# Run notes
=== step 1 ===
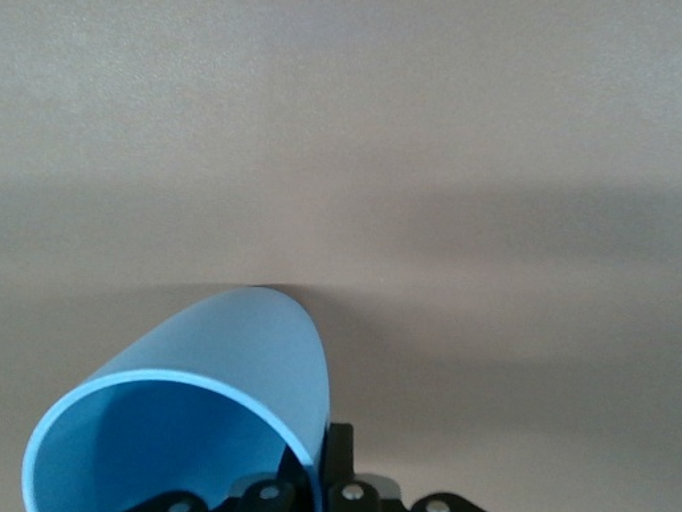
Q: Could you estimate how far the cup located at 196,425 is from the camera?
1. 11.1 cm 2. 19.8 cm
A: 2
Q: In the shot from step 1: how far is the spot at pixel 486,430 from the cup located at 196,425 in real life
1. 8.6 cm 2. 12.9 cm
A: 2
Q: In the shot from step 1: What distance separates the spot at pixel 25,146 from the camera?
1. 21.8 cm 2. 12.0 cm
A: 1
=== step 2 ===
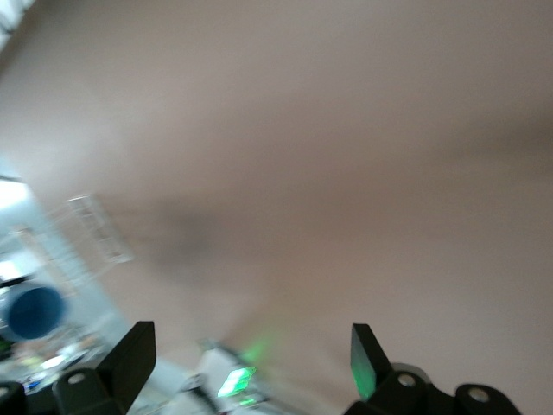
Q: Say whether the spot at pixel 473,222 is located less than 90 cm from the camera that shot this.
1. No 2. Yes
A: 2
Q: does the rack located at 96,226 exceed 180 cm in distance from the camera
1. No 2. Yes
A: 1
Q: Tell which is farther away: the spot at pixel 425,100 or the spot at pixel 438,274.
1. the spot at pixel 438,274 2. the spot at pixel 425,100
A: 1
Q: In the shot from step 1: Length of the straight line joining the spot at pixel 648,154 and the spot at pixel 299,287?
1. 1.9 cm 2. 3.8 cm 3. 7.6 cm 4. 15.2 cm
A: 4
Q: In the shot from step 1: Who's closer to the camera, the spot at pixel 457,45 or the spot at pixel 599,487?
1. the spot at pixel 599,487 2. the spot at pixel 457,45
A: 2
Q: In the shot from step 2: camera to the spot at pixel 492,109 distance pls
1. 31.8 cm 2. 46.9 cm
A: 1
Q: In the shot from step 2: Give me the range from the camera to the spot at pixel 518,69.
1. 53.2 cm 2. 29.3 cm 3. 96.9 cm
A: 2
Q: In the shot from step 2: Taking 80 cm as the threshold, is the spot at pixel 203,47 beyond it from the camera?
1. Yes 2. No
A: 2
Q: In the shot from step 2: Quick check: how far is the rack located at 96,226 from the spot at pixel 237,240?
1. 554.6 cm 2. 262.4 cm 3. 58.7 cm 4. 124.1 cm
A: 3
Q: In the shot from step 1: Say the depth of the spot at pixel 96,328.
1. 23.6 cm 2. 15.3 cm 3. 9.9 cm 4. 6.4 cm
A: 1
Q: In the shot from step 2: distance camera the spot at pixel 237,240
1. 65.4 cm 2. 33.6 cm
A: 1
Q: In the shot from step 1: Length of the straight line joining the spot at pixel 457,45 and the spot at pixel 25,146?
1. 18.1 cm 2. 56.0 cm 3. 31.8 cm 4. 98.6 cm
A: 1
